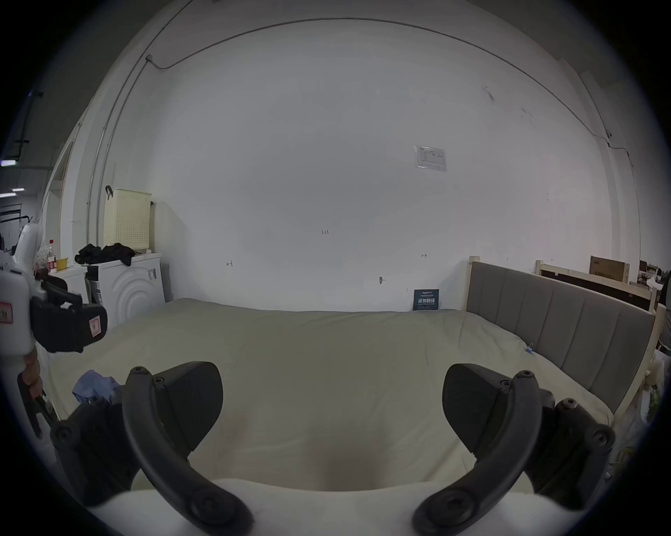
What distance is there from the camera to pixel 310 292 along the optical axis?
3.913 feet

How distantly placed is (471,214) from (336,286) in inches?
39.99

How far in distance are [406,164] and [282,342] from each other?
3.876ft

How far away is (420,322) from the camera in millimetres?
941

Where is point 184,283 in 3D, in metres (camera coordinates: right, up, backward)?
(-1.153, -0.116, -1.228)

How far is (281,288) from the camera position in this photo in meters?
1.196

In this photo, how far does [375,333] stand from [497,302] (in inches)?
25.45

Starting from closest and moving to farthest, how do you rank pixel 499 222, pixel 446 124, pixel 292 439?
pixel 292 439 < pixel 446 124 < pixel 499 222

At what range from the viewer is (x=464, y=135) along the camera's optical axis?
3.296ft

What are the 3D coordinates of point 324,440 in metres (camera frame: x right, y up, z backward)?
(-0.024, -0.366, -0.319)

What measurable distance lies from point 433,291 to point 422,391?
2.718ft

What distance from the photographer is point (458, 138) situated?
1012mm

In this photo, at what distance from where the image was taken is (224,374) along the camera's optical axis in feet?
1.649

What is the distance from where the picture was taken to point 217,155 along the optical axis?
1085mm

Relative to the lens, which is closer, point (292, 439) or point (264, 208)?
point (292, 439)

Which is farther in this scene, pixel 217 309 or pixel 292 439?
pixel 217 309

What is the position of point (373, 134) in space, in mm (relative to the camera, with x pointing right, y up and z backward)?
(237, 831, -1043)

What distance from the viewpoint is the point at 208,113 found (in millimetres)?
1026

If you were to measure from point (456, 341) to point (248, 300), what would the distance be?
3.944 ft

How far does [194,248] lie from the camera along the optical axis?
118.7 centimetres

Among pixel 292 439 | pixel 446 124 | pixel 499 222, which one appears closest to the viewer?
pixel 292 439

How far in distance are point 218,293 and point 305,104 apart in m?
1.419
